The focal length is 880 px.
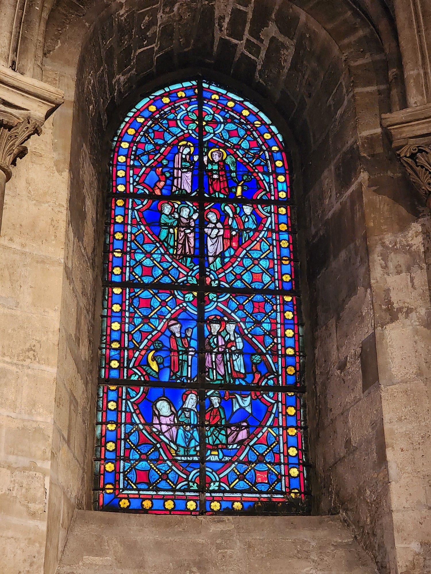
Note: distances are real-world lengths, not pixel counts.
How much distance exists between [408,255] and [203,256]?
5.49 feet

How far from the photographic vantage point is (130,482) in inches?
232

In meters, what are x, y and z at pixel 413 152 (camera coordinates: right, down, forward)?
(1.33, -0.90, 5.88)

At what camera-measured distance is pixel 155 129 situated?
24.1ft

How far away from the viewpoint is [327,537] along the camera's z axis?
5.45 metres

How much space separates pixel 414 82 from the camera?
6098 millimetres

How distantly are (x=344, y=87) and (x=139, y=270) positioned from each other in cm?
206

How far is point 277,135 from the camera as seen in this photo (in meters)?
7.48

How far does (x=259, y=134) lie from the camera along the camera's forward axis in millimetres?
7461

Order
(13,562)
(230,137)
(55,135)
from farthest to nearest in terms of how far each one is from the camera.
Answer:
(230,137)
(55,135)
(13,562)

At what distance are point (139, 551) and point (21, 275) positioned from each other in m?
1.78

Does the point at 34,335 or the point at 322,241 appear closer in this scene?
the point at 34,335

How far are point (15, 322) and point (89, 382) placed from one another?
1091 mm

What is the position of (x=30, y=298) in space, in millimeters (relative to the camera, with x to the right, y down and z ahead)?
(-1095, 69, 5211)

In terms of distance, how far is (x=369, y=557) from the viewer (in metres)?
5.28

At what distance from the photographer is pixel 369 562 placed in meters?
5.24

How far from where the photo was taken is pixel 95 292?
21.2 ft

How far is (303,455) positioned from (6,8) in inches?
144

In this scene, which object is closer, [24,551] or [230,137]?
[24,551]

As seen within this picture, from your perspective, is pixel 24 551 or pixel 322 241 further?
pixel 322 241

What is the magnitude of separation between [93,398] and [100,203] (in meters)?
1.60

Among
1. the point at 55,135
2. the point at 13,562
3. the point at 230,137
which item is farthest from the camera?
the point at 230,137

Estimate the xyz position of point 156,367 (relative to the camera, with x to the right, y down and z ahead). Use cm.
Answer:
(-42, 57, 630)
